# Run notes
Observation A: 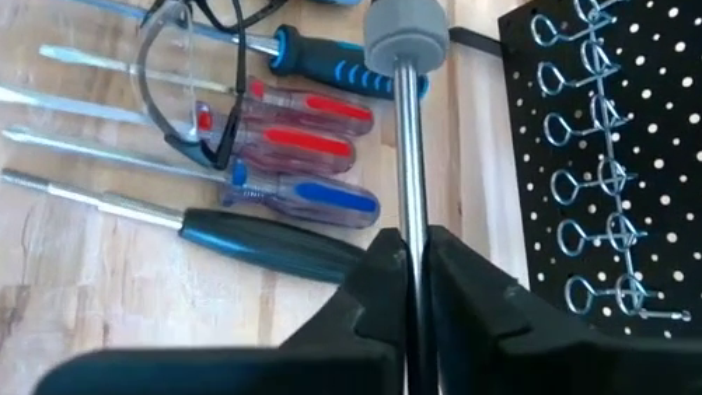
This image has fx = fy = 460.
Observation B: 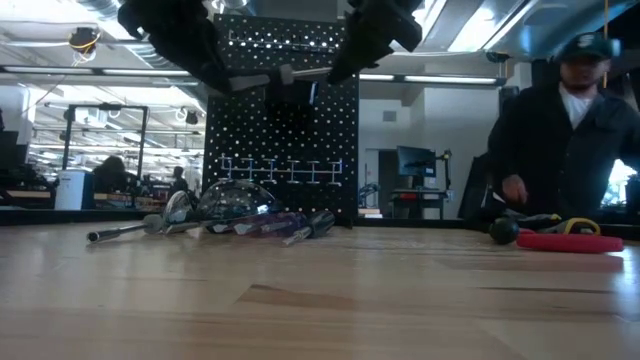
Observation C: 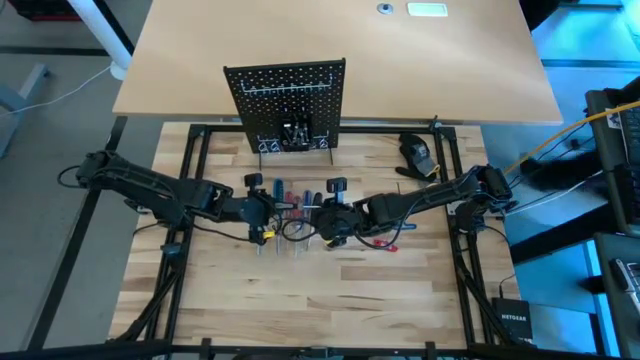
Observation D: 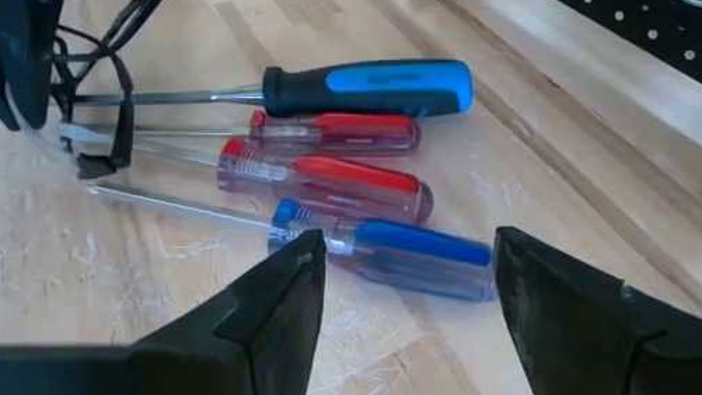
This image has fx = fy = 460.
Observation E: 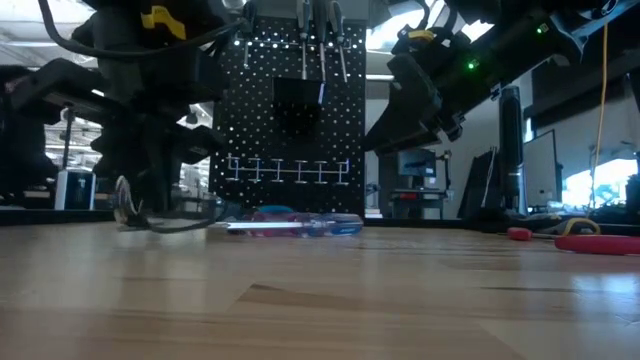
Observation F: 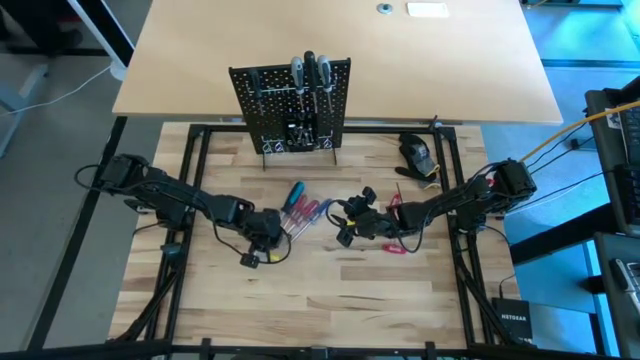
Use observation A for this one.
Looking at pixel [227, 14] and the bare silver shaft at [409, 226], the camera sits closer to the bare silver shaft at [409, 226].
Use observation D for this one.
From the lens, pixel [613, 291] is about 7.3 cm away.
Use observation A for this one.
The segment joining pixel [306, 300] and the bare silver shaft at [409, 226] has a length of 20.8 cm.
